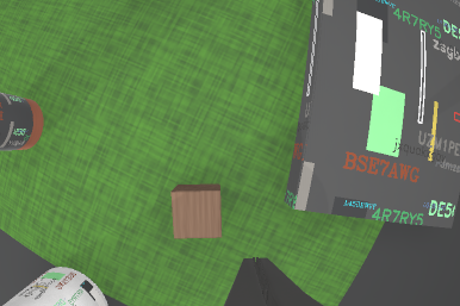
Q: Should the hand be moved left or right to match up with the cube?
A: Should be left.
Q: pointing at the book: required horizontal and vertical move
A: Slide 4.0 inches to the right and 3.6 inches up.
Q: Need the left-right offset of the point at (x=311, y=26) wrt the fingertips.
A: That's 2.2 inches to the right.
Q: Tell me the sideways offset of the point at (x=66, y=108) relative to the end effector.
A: Just about 5.6 inches to the left.
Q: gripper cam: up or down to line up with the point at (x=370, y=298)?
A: Move down in the image.
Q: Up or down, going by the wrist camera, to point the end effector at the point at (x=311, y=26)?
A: Should be up.
